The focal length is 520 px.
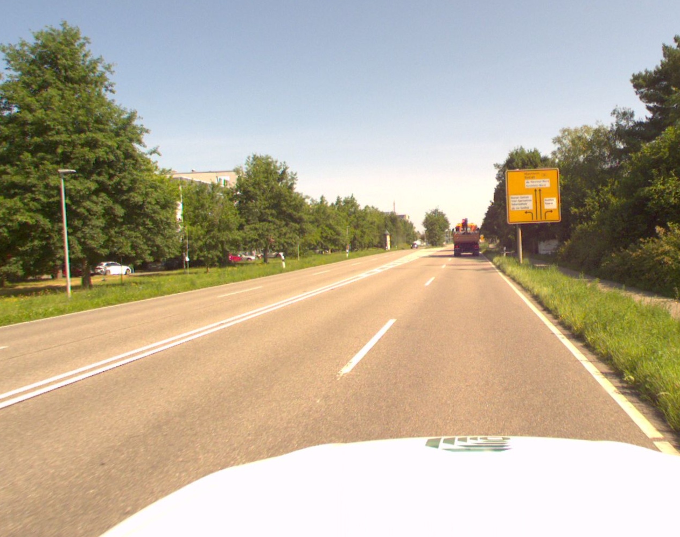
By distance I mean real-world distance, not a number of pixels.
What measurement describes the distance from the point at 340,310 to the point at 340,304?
3.75 feet

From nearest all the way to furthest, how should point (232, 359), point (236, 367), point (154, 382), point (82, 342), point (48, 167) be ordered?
point (154, 382) < point (236, 367) < point (232, 359) < point (82, 342) < point (48, 167)

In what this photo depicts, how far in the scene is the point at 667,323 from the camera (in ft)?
20.7

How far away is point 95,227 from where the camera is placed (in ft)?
98.3

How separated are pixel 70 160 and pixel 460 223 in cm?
3635

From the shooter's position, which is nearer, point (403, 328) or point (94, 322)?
point (403, 328)

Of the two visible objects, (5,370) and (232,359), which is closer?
(232,359)

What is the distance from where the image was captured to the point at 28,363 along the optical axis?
8434 mm

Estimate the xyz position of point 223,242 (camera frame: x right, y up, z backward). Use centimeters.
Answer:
(-900, 226, -4683)

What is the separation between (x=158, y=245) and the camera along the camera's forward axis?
33.3 m

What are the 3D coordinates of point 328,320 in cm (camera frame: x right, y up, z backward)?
(-11, -99, -1048)

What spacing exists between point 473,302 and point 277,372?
23.0 ft

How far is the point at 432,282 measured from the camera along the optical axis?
1897 cm

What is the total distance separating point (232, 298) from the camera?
56.7 feet

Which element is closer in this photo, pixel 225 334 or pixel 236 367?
pixel 236 367

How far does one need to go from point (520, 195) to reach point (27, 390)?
91.2 ft

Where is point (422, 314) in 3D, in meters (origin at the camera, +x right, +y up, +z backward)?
(1.75, -0.92, -10.54)

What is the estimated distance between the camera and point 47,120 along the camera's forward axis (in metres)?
28.7

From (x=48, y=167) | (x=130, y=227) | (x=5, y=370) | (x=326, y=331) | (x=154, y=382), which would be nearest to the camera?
(x=154, y=382)

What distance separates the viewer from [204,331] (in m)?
10.3

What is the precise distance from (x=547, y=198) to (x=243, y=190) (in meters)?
37.0

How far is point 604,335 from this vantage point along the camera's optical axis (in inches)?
246

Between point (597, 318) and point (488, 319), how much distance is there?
2717mm
